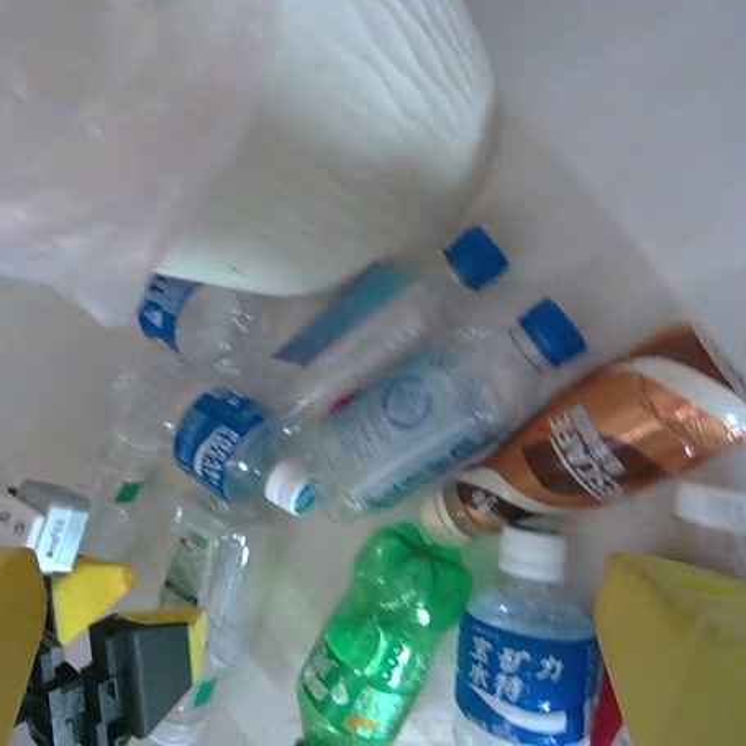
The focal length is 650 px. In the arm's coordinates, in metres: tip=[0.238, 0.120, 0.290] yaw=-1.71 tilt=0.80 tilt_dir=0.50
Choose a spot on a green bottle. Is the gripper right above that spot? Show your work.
Green bottle: pixel (364, 673)
Spot straight below the gripper: (587, 495)
Offset right in the image: about -0.108 m
Offset up in the image: about -0.092 m
Image right, in the arm's axes = (cos(yaw), sin(yaw)) = (cos(-1.71), sin(-1.71)) = (-0.139, -0.990)
Image up, in the arm's axes = (-sin(yaw), cos(yaw)) = (0.990, -0.139)
Move = offset right * image right + offset up * image up = -0.108 * (-0.139, -0.990) + (-0.092) * (0.990, -0.139) = (-0.076, 0.120) m
Target = tip + move = (0.238, 0.120) + (-0.076, 0.120) = (0.162, 0.240) m
Distance to move = sqrt((-0.076)^2 + 0.120^2) = 0.142 m
Lined up (within 0.02 m)? 0.142 >= 0.02, so no
